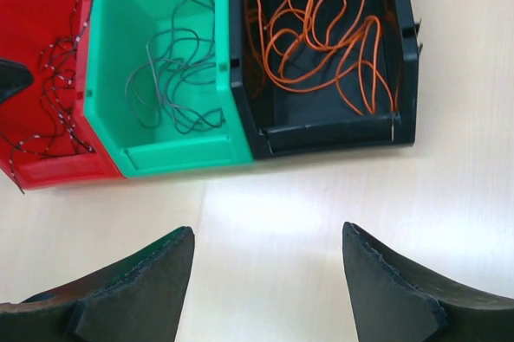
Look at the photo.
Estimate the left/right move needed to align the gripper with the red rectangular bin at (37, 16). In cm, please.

For the fingers to line up with the red rectangular bin at (37, 16), the hand should shift 22.9 cm left.

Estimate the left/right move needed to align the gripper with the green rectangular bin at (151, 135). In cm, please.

For the fingers to line up with the green rectangular bin at (151, 135), the hand should shift 11.4 cm left.

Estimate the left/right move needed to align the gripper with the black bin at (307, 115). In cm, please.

For the fingers to line up with the black bin at (307, 115), the hand should shift 3.0 cm right.

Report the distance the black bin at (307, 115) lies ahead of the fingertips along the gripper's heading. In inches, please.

Projected onto the approach axis, the distance from the fingertips to the black bin at (307, 115) comes to 5.9 in.

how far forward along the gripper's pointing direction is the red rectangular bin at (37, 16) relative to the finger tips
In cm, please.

In the gripper's forward direction, the gap from the tips to the red rectangular bin at (37, 16) measures 26.2 cm.

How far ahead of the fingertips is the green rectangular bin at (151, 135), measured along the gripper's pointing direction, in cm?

Along the gripper's pointing direction, the green rectangular bin at (151, 135) lies ahead of the fingertips by 16.4 cm.

